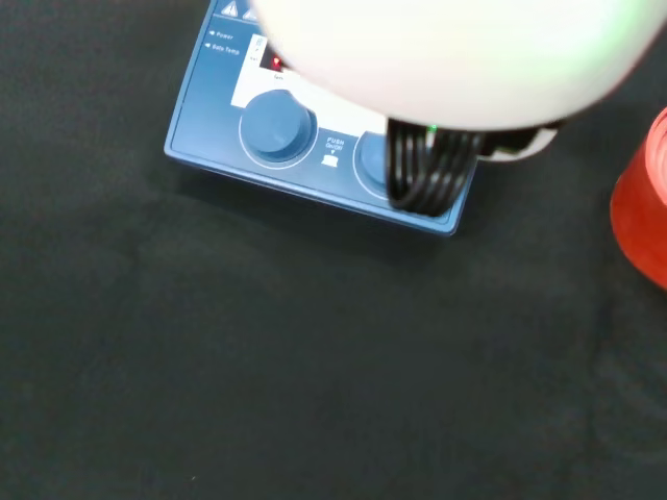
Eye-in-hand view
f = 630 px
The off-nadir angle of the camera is 27°.
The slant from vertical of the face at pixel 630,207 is 0°.
